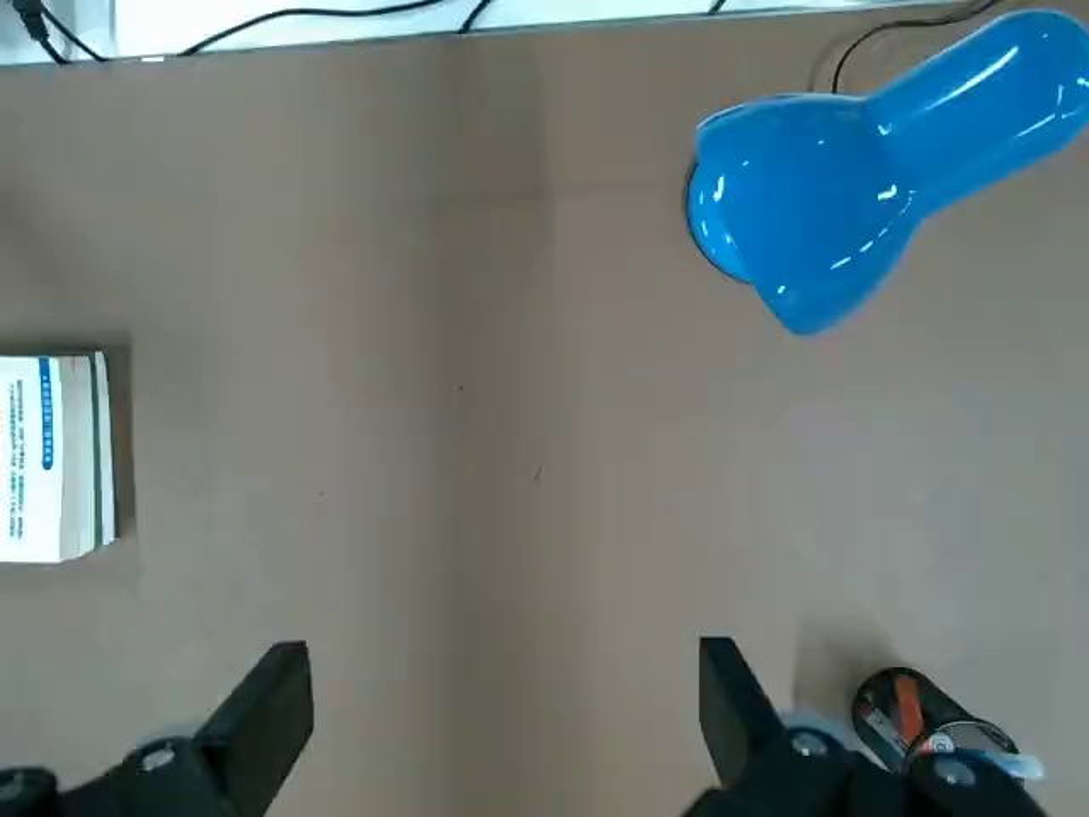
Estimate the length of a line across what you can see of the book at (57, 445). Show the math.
Physical span ≈ 16.7 cm
Edge pixels: (57, 356), (57, 562)
Apparent span = 562 − 356 = 206 px
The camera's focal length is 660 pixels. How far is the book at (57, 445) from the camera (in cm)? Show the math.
Depth = focal length × physical span / apparent span = 660 × 16.7 / 206 = 53.5 cm
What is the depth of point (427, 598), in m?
0.585
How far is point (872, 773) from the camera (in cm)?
9.7
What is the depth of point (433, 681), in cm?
58.8
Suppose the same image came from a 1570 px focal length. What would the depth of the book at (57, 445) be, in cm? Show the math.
Depth = focal length × physical span / apparent span = 1570 × 16.7 / 206 = 127.3 cm
